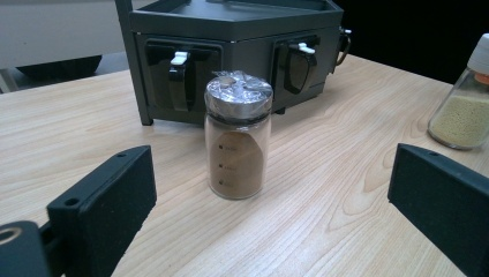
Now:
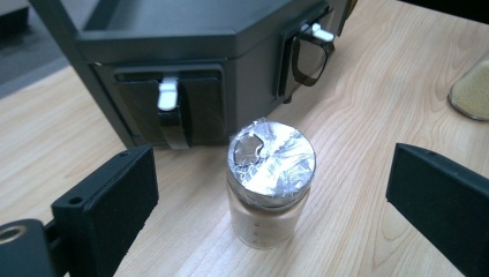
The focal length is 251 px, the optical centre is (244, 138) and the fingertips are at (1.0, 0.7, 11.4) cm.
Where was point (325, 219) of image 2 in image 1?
[291, 190]
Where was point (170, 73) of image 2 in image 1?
[185, 45]
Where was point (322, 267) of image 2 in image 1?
[278, 221]
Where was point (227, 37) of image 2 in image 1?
[227, 23]
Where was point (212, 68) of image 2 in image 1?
[215, 46]
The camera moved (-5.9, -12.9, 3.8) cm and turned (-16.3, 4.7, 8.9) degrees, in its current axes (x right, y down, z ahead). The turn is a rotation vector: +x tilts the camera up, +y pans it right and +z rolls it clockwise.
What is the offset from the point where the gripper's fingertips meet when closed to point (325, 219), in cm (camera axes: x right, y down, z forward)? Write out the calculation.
Match in image 1: (291, 190)
Lens distortion: small
Without the rotation = (291, 190) rotated by (16.3, -4.7, -8.9) degrees = (271, 112)
Shift in y = 112 - 219 = -107 px
Pixels from centre = 112 - 138 = -26 px
Depth = (focal length * move down - pixels from centre * move ahead) / shift = (251 * (-12.9) - (-26) * 3.8) / (-107) = (-3237.9 - (-98.8)) / (-107) = -3139.1 / (-107) = 29.3 cm
Right of the camera = (x - centre x) * depth / focal length = (325 - 244) * 29.3 / 251 = 9.5 cm
Down from the camera = (y - centre y) * depth / focal length = (219 - 138) * 29.3 / 251 = 9.5 cm
From the fingertips = (right, down, depth) - fingertips = (9.5, 9.5, 29.3) - (1.0, 0.7, 11.4) = (8.5, 8.8, 17.9) cm
Would closing now pinch that exact spot? no
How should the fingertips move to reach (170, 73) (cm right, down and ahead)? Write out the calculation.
Match in image 1: (185, 45)
Lens distortion: small
Without the rotation = (185, 45) rotated by (16.3, -4.7, -8.9) degrees = (128, -38)
Shift in y = -38 - 73 = -111 px
Pixels from centre = -38 - 138 = -176 px
Depth = (focal length * move down - pixels from centre * move ahead) / shift = (251 * (-12.9) - (-176) * 3.8) / (-111) = (-3237.9 - (-668.8)) / (-111) = -2569.1 / (-111) = 23.1 cm
Right of the camera = (x - centre x) * depth / focal length = (170 - 244) * 23.1 / 251 = -6.8 cm
Down from the camera = (y - centre y) * depth / focal length = (73 - 138) * 23.1 / 251 = -6.0 cm
From the fingertips = (right, down, depth) - fingertips = (-6.8, -6.0, 23.1) - (1.0, 0.7, 11.4) = (-7.8, -6.7, 11.7) cm
Would closing now pinch that exact spot? no
